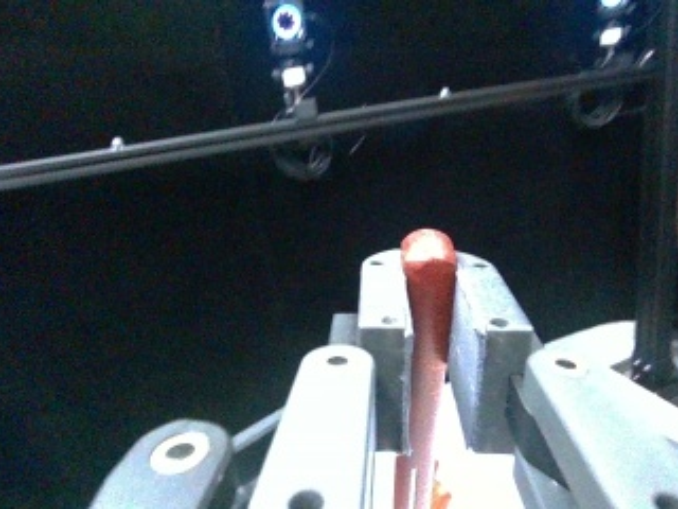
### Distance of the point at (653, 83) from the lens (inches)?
45.4 inches

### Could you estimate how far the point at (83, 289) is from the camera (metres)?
0.950 metres

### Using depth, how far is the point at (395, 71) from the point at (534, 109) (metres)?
0.410 metres

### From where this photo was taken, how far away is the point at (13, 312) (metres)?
0.925 metres

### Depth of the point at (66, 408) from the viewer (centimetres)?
100.7 centimetres

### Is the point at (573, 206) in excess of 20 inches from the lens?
yes

